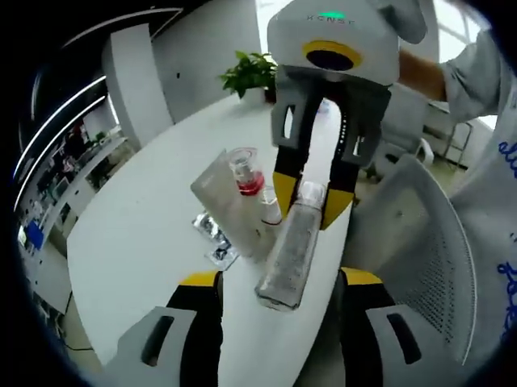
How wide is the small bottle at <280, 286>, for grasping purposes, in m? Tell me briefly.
Roughly 0.026m.
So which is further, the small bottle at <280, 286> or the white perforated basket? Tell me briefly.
The white perforated basket is farther.
